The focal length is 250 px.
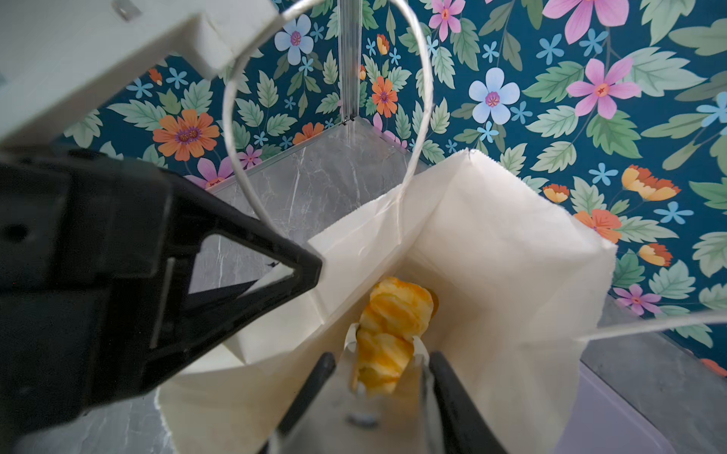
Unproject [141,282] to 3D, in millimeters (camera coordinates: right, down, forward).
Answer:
(-64, 16, 70)

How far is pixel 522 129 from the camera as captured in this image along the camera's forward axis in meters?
0.437

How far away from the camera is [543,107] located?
401 millimetres

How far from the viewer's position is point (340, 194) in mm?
530

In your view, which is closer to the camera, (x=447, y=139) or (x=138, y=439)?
(x=138, y=439)

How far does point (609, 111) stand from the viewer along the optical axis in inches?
13.74

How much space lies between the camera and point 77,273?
0.060 meters

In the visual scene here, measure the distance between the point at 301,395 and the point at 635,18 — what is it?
1.548 feet

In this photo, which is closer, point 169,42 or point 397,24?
point 169,42

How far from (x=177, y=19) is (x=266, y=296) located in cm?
8.7

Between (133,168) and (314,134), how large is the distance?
648 millimetres

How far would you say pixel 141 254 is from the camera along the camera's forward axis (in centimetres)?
6.6

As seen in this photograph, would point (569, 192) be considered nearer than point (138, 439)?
No

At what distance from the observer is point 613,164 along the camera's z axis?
374mm

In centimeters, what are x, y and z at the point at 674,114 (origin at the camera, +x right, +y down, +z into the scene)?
(36.5, -12.2, 30.8)

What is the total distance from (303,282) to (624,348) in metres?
0.529

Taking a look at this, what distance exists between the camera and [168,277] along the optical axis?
0.073 meters

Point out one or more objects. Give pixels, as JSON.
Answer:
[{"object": "paper bag", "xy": [491, 255]}, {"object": "white cord handle", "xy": [427, 83]}]
